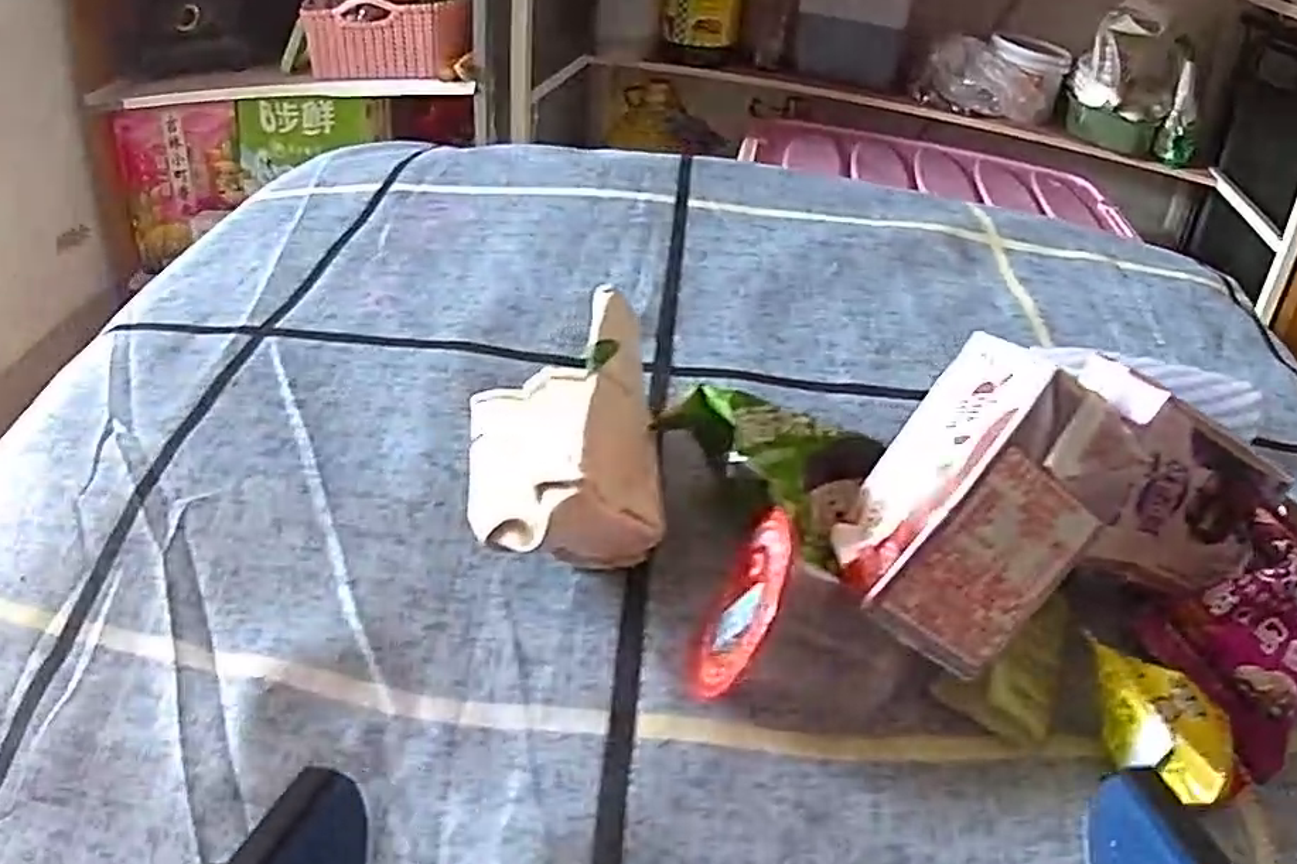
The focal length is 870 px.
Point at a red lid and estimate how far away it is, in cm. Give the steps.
Location: (747, 607)
Edge pixels: (701, 698), (790, 521)
Size in pixels = √((790 - 701)² + (698 - 521)²) = 198 px
True size ≈ 4.7 cm
Distance from the camera = focal length · true size / size in pixels = 870 · 4.7 / 198 = 20.7 cm
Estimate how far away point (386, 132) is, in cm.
107.4
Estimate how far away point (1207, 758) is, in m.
0.17
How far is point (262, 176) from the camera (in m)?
1.06
